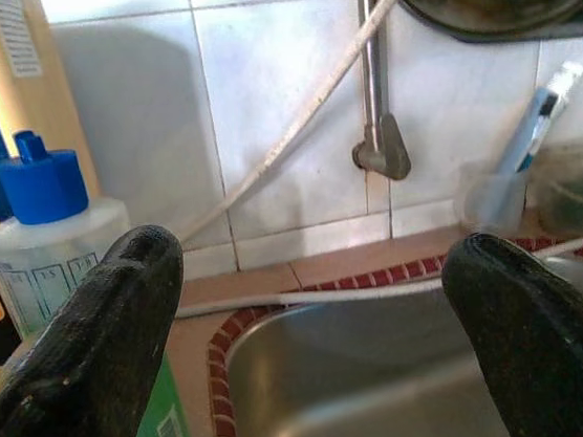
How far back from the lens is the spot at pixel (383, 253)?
492 mm

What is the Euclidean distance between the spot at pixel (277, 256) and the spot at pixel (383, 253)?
123 mm

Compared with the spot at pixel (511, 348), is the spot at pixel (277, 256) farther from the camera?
Yes

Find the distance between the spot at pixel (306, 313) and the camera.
421 mm

